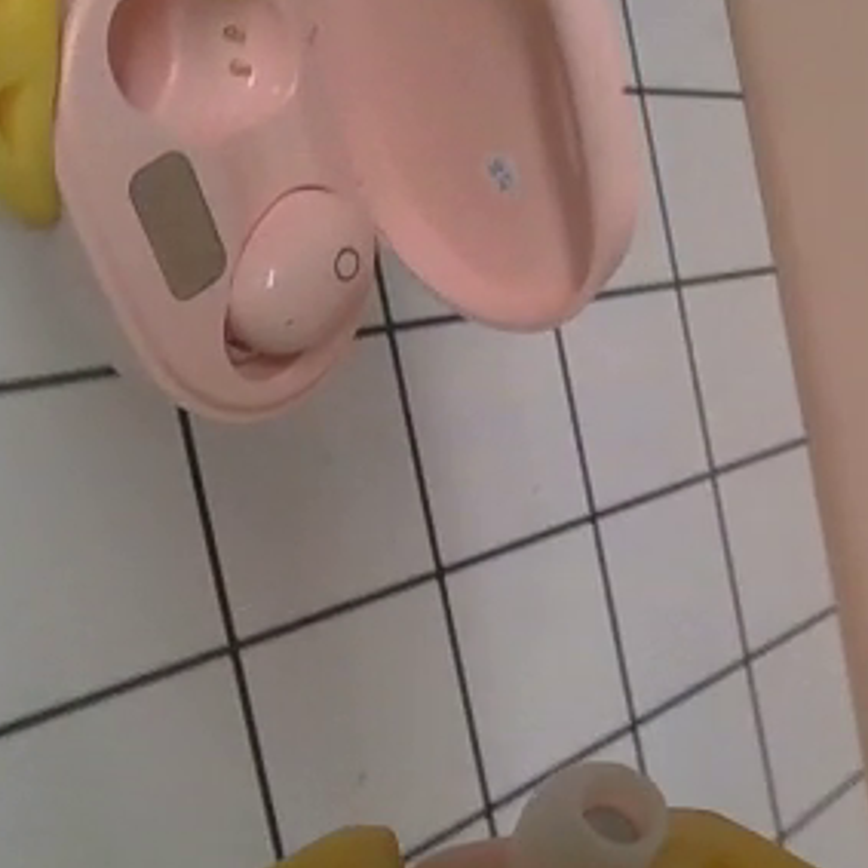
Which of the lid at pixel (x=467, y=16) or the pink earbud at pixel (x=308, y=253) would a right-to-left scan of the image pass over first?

the lid

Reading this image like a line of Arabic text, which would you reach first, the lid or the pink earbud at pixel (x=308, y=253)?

the lid

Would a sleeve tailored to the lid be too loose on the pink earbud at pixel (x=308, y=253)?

yes

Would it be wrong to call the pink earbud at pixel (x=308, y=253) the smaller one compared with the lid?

no

